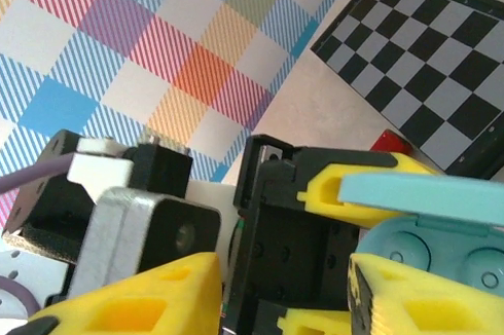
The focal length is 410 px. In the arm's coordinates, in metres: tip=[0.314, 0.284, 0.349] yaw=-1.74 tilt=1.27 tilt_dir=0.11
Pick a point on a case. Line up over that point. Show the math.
Case: pixel (468, 258)
Spot straight below the gripper: below the image
Error right in the image ~ 0.024 m
Error up in the image ~ 0.012 m
Image right, in the arm's axes = (cos(yaw), sin(yaw)) = (cos(-1.74), sin(-1.74)) = (-0.168, -0.986)
Image up, in the arm's axes = (-sin(yaw), cos(yaw)) = (0.986, -0.168)
Move = error right * image right + error up * image up = 0.024 * (-0.168, -0.986) + 0.012 * (0.986, -0.168) = (0.008, -0.026) m
New position = tip + move = (0.314, 0.284) + (0.008, -0.026) = (0.322, 0.258) m
Length of the move = sqrt(0.008**2 + (-0.026)**2) = 0.027 m
Lined up before moving (within 0.02 m)? 0.027 >= 0.02, so no
